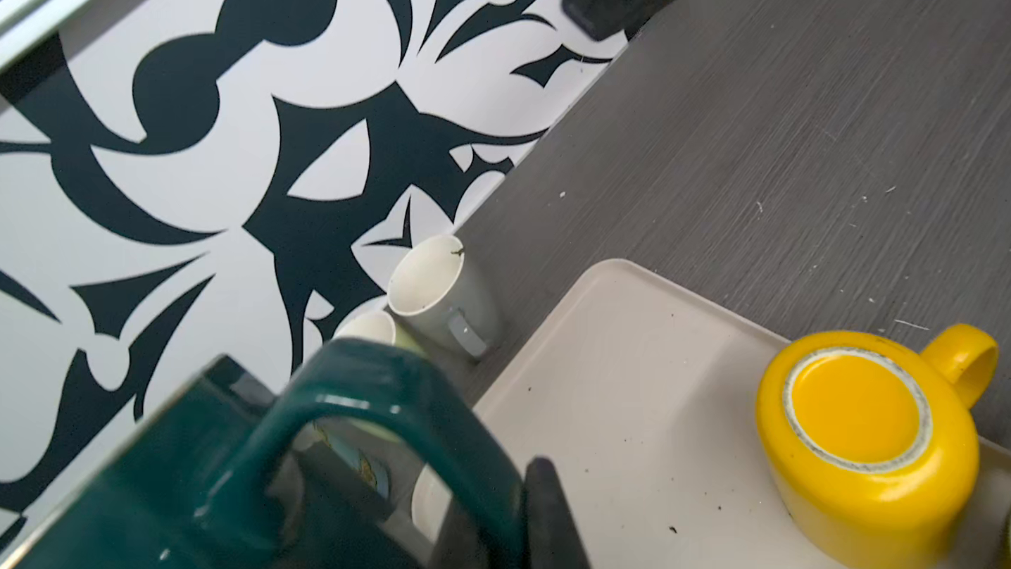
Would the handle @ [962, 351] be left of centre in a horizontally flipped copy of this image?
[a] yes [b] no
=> a
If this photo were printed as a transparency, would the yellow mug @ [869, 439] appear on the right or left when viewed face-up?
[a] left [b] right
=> b
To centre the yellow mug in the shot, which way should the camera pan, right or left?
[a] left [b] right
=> b
